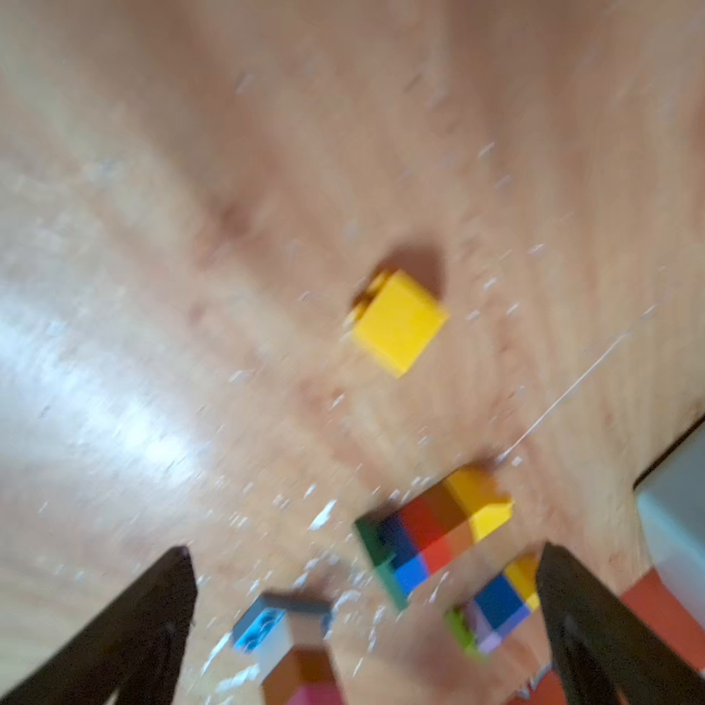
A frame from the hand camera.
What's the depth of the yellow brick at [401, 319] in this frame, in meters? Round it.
Close to 0.17 m.

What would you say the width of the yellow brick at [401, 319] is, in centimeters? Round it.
About 3 cm.

